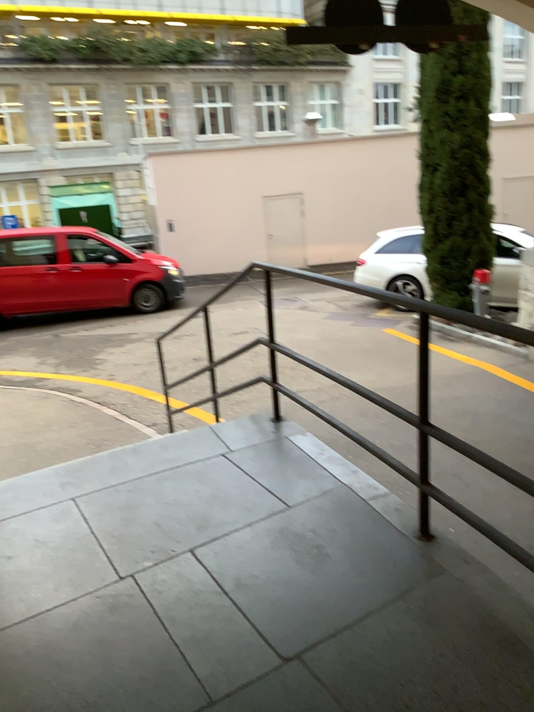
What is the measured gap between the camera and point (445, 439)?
2096mm

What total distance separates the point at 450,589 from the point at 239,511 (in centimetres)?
95

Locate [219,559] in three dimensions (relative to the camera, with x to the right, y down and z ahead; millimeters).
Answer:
(-176, 807, 2254)

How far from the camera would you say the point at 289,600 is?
2.00 m

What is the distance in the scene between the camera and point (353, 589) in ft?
6.66

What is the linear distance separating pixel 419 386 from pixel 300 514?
800 mm

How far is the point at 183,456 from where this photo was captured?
10.2 feet

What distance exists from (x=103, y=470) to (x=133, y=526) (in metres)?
0.59

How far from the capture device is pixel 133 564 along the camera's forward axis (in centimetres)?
226

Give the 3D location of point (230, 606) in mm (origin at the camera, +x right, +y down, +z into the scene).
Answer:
(-119, 876, 1999)

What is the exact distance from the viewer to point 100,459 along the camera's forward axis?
10.3ft

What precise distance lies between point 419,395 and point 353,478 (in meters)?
0.77

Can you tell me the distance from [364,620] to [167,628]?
64 centimetres

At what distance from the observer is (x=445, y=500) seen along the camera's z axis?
2107 millimetres

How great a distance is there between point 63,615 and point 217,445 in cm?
133

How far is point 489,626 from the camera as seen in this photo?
1.83 m

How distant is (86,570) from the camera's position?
225cm

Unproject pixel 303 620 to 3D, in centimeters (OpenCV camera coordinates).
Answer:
(12, 88, 191)
